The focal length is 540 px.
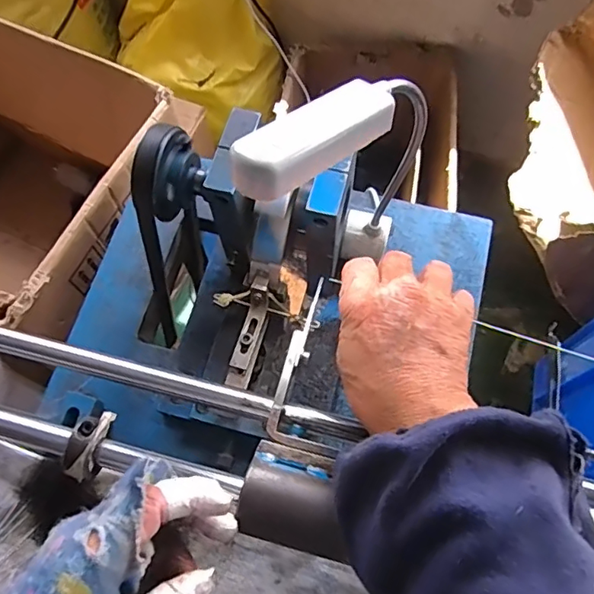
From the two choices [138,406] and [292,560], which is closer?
[292,560]

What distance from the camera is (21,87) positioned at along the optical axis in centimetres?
70.0

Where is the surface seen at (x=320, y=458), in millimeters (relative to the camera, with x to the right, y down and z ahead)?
(13, 90, 299)

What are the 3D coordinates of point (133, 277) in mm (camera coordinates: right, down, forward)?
(-141, -17, 465)

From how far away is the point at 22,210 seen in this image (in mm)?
858

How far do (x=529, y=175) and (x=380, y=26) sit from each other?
1.556 feet

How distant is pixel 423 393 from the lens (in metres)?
0.263

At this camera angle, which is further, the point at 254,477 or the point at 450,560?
the point at 254,477

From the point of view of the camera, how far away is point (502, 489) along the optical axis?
23.3cm

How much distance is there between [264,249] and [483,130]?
0.940 m

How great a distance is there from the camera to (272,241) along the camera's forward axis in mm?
352

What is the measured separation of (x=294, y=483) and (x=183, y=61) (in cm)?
93.5

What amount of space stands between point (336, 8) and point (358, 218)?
0.756 meters

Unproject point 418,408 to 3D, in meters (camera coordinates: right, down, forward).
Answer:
(0.058, 0.054, 0.260)

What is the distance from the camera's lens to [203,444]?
0.396m

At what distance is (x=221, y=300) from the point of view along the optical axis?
0.373 m

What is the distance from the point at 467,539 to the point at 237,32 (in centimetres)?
98.0

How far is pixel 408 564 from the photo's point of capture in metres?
0.239

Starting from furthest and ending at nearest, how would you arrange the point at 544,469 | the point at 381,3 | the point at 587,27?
the point at 381,3, the point at 587,27, the point at 544,469

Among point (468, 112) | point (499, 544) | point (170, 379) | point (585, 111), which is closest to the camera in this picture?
point (499, 544)

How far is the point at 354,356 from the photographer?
0.278 metres

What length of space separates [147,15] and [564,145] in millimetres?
790

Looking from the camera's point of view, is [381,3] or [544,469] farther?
[381,3]
